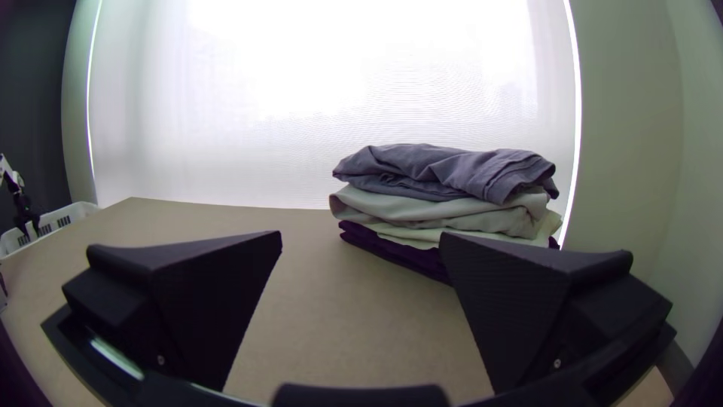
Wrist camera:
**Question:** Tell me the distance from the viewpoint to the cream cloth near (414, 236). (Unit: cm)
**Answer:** 30.9 cm

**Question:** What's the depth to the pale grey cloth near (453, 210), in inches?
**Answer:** 10.8 in

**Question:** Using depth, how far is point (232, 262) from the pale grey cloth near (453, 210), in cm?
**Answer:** 25.0 cm

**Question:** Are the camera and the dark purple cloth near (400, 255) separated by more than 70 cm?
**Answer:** nope

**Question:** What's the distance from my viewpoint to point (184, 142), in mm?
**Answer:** 661 mm

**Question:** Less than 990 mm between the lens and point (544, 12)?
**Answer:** yep

